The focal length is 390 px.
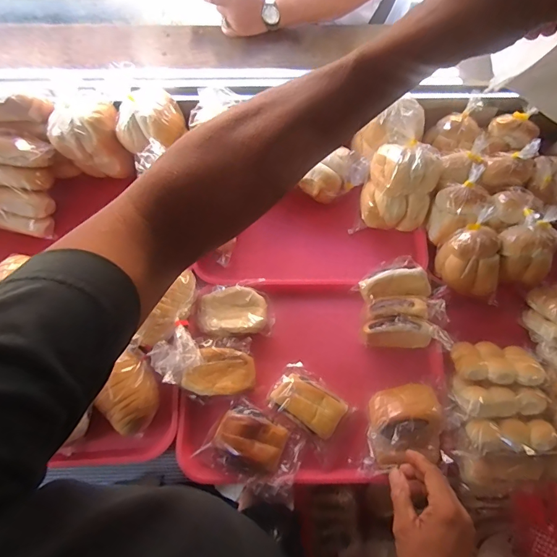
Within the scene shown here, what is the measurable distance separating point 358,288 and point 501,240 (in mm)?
242

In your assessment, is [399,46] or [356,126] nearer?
[399,46]

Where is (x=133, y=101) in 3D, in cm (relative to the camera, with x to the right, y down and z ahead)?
(-23.2, -28.8, 63.6)

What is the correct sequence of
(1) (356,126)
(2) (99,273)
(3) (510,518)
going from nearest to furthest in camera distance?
(2) (99,273)
(1) (356,126)
(3) (510,518)

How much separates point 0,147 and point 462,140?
790 mm

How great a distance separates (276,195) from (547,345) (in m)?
0.548

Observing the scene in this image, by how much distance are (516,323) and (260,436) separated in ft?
1.535

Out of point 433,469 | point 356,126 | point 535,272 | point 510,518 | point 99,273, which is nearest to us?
point 99,273

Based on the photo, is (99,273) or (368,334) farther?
(368,334)

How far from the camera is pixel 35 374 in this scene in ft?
0.613

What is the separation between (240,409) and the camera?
2.019ft

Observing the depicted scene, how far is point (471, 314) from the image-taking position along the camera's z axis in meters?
0.663

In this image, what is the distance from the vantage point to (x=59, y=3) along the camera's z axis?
2143 mm

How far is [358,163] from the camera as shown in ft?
2.149

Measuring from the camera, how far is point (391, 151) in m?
0.603

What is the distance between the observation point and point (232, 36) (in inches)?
30.93

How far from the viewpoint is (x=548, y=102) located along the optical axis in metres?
0.339

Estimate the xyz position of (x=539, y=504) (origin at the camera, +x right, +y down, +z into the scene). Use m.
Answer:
(0.548, 0.471, 0.797)

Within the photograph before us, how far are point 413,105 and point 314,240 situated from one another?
11.12 inches

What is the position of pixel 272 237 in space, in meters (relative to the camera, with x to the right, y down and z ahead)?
(-0.008, -0.075, 0.711)

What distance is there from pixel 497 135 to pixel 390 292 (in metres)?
0.355

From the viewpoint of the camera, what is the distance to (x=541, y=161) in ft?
2.070

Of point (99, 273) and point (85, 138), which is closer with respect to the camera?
point (99, 273)
